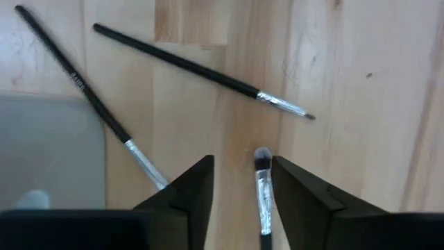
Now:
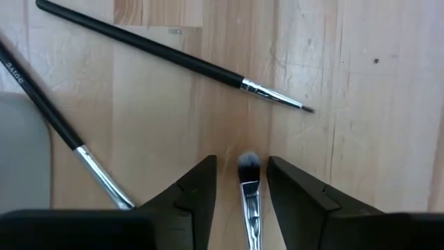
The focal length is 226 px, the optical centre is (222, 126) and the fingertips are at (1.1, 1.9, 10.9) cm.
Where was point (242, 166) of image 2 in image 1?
[258, 158]
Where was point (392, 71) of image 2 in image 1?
[381, 84]
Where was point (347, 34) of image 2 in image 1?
[345, 54]
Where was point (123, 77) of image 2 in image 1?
[161, 86]
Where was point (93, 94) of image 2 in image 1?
[137, 99]
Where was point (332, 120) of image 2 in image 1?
[330, 125]
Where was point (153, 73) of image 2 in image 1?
[186, 84]
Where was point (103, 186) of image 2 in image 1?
[146, 171]
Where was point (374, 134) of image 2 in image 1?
[363, 137]
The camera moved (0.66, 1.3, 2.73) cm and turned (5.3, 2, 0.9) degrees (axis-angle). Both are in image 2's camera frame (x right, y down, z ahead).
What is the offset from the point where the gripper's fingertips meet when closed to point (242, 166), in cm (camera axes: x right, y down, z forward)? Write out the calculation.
In image 1: (258, 158)
Lens distortion: small
Corrected for the turn = (258, 158) rotated by (-5.3, -2, -0.9) degrees = (251, 179)
Parallax in y = 179 - 166 = 13 px
Pixels from centre = 179 - 126 = 53 px
Depth = (focal length * move down - pixels from centre * move ahead) / parallax = (226 * 1.3 - 53 * 2.73) / 13 = (293.8 - 144.69) / 13 = 149.11 / 13 = 11.5 cm
Right of the camera = (x - centre x) * depth / focal length = (242 - 222) * 11.5 / 226 = 1.0 cm
Down from the camera = (y - centre y) * depth / focal length = (166 - 126) * 11.5 / 226 = 2.0 cm
Offset = (right, down, depth) - fingertips = (1.0, 2.0, 11.5) - (1.1, 1.9, 10.9) = (-0.1, 0.1, 0.6) cm
Would the fingertips close on that exact spot? yes
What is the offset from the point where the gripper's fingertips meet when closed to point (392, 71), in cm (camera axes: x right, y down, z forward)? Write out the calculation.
In image 1: (381, 84)
Lens distortion: small
Corrected for the turn = (381, 84) rotated by (-5.3, -2, -0.9) degrees = (367, 104)
Parallax in y = 104 - 71 = 33 px
Pixels from centre = 104 - 126 = -22 px
Depth = (focal length * move down - pixels from centre * move ahead) / parallax = (226 * 1.3 - (-22) * 2.73) / 33 = (293.8 - (-60.06)) / 33 = 353.86 / 33 = 10.7 cm
Right of the camera = (x - centre x) * depth / focal length = (392 - 222) * 10.7 / 226 = 8.0 cm
Down from the camera = (y - centre y) * depth / focal length = (71 - 126) * 10.7 / 226 = -2.6 cm
Offset = (right, down, depth) - fingertips = (8.0, -2.6, 10.7) - (1.1, 1.9, 10.9) = (6.9, -4.5, -0.2) cm
Would the fingertips close on that exact spot? no
